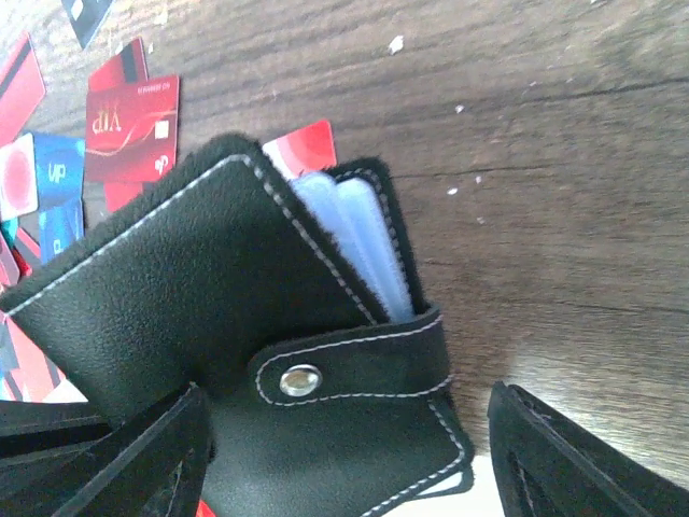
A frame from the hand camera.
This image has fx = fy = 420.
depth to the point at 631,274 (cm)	11.6
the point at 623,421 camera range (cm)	11.8
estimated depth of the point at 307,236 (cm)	7.8
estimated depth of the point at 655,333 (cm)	11.4
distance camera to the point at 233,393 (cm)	9.4
